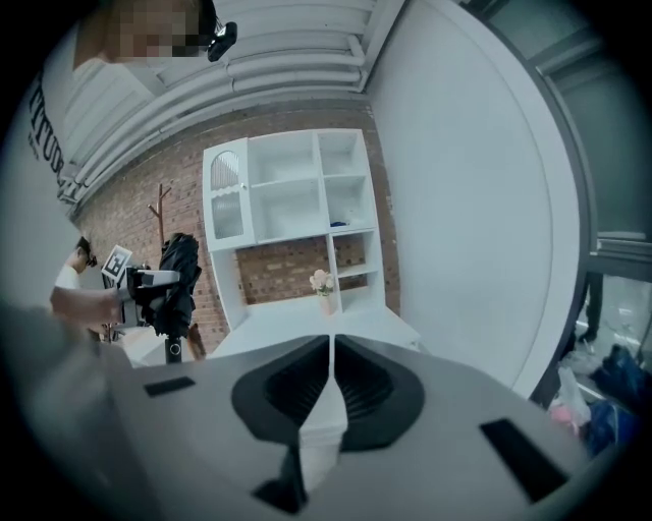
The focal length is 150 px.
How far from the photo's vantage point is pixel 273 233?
1005 millimetres

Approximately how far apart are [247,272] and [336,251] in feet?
2.300

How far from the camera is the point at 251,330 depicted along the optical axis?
81.6 cm

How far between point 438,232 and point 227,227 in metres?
1.190

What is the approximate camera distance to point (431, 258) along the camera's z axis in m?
0.874

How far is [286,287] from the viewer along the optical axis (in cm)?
113.5

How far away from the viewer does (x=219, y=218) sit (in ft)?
2.396

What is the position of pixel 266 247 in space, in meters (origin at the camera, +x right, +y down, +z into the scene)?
(-0.487, -0.099, 1.080)

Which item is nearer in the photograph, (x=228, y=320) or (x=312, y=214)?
(x=228, y=320)

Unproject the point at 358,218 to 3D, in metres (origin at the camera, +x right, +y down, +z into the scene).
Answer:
(0.153, -0.258, 0.896)

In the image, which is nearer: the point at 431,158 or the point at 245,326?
the point at 431,158

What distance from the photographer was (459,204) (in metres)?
0.600

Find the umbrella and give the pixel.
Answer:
(179,270)

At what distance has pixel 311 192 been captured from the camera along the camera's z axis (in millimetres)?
1006

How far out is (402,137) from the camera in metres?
0.852

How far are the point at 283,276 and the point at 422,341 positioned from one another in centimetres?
118.8

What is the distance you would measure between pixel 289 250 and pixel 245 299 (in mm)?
531

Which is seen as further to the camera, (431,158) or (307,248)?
(307,248)
